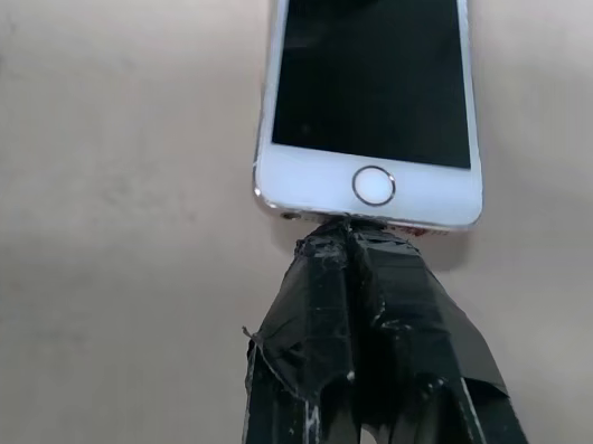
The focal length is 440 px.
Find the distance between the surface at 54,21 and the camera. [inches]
4.8
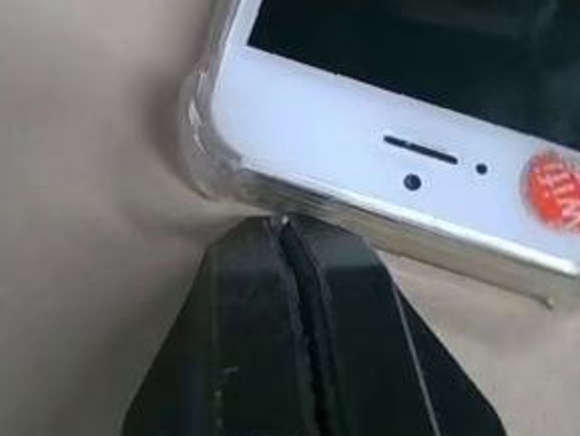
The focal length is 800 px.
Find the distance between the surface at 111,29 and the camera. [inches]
4.2
